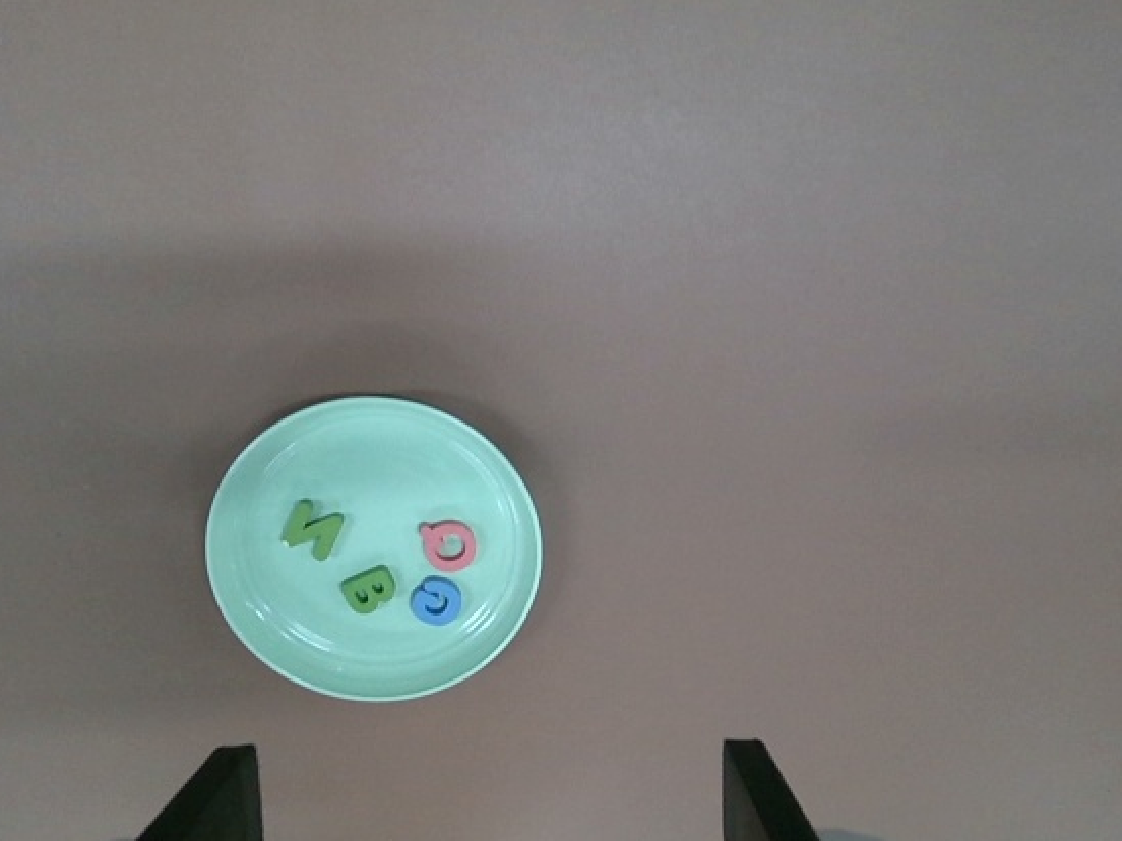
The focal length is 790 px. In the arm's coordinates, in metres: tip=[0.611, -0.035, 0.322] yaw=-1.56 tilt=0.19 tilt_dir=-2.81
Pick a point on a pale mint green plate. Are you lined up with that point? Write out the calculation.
Pale mint green plate: at (397, 466)
Where the gripper would land: (485, 411)
Gap right in the image ≈ -0.054 m
Gap up in the image ≈ -0.031 m
Image right, in the arm's axes = (cos(yaw), sin(yaw)) = (cos(-1.56), sin(-1.56)) = (0.011, -1.000)
Image up, in the arm's axes = (-sin(yaw), cos(yaw)) = (1.000, 0.011)
Move = gap right * image right + gap up * image up = -0.054 * (0.011, -1.000) + (-0.031) * (1.000, 0.011) = (-0.032, 0.054) m
New position = tip + move = (0.611, -0.035) + (-0.032, 0.054) = (0.579, 0.019) m
Length of the move = sqrt((-0.032)^2 + 0.054^2) = 0.063 m
Lined up (within 0.02 m)? 0.063 >= 0.02, so no
